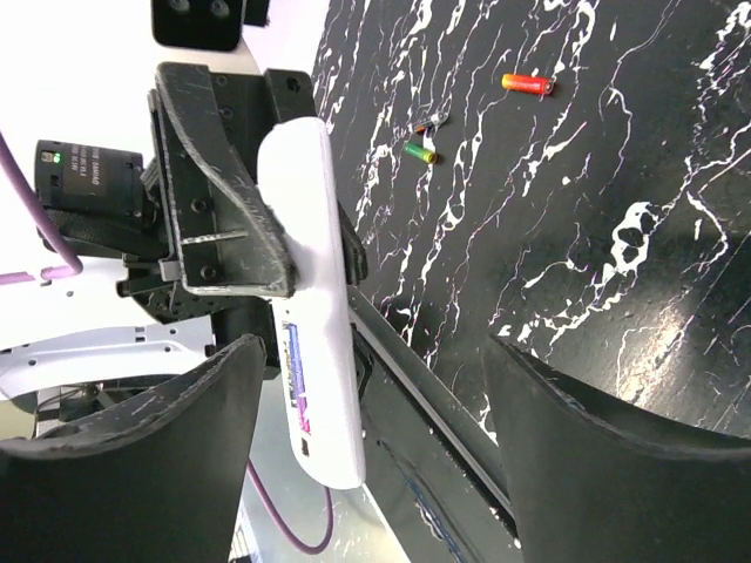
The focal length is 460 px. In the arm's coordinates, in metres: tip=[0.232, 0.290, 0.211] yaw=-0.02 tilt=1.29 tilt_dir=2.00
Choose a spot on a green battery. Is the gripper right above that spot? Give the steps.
Green battery: at (415, 151)
Spot straight below the gripper: (666, 353)
Offset right in the picture ~ -0.194 m
Offset up in the picture ~ 0.196 m
Picture right, in the arm's axes = (cos(yaw), sin(yaw)) = (cos(-0.02), sin(-0.02)) = (1.000, -0.020)
Picture up, in the arm's axes = (-sin(yaw), cos(yaw)) = (0.020, 1.000)
Move = offset right * picture right + offset up * picture up = -0.194 * (1.000, -0.020) + 0.196 * (0.020, 1.000) = (-0.190, 0.200) m
Target = tip + move = (0.232, 0.290) + (-0.190, 0.200) = (0.042, 0.490) m
Distance to move = sqrt((-0.190)**2 + 0.200**2) = 0.276 m
Lined up (within 0.02 m)? 0.276 >= 0.02, so no
